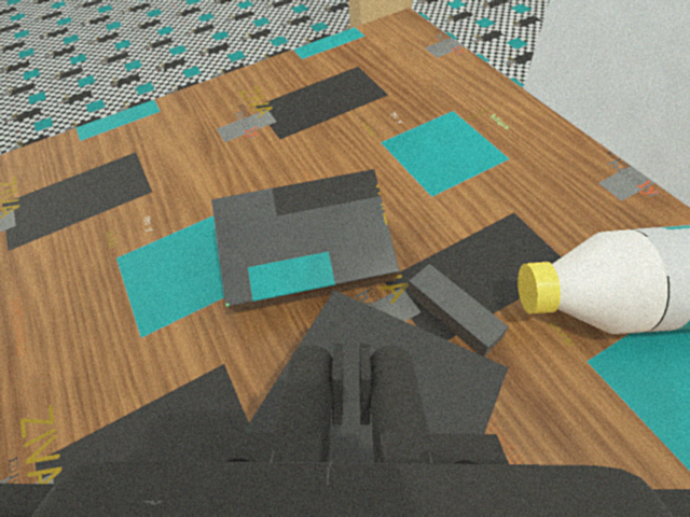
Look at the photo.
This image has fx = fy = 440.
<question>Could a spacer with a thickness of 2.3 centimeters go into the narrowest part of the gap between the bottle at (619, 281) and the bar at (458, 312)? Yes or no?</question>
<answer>no</answer>
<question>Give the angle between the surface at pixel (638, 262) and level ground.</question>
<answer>around 11 degrees</answer>
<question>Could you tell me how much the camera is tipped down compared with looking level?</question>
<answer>around 55 degrees</answer>
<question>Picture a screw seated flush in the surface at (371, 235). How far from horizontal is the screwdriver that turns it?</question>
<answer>around 70 degrees</answer>
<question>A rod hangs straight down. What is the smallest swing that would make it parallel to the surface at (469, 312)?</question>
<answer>around 90 degrees</answer>
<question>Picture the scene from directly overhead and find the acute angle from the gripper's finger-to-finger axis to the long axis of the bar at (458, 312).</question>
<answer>around 48 degrees</answer>
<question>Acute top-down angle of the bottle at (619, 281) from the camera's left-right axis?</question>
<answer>around 3 degrees</answer>
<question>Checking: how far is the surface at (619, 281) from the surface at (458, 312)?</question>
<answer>around 8.8 centimeters</answer>
